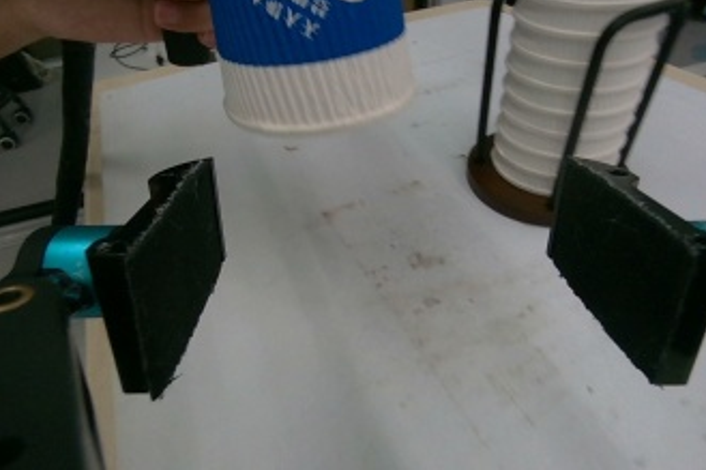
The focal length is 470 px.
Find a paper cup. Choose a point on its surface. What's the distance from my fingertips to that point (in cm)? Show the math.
Where the fingertips would meet: at (386, 238), depth: about 11.2 cm
Paper cup: at (316, 67), depth: about 14.5 cm
Forward = object depth - fingertip depth = 14.5 - 11.2 = 3.3 cm
Right of the fingertips: about -1.9 cm
Down from the fingertips: about -5.1 cm
Straight-line distance = sqrt(forward^2 + right^2 + down^2) = sqrt(3.3^2 + (-1.9)^2 + (-5.1)^2) = 6.4 cm
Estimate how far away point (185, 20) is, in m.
0.227
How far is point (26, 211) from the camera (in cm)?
135.8
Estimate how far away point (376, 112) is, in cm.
15.6
